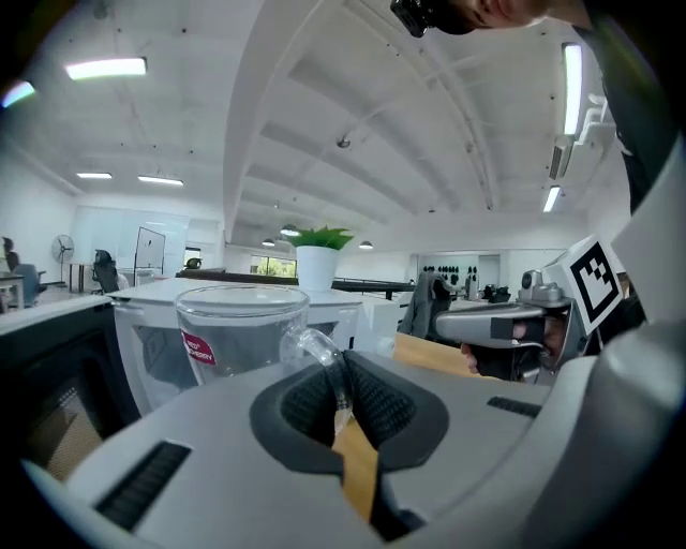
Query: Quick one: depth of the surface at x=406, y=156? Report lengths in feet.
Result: 9.8
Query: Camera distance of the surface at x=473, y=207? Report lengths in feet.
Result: 15.6
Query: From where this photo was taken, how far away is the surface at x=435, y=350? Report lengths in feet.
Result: 2.2
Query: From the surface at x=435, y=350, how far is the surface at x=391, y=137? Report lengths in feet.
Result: 11.9
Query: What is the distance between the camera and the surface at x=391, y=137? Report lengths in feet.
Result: 8.5
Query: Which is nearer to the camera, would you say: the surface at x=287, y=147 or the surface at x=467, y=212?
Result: surface at x=287, y=147
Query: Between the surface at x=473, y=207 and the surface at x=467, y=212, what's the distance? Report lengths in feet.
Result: 1.7
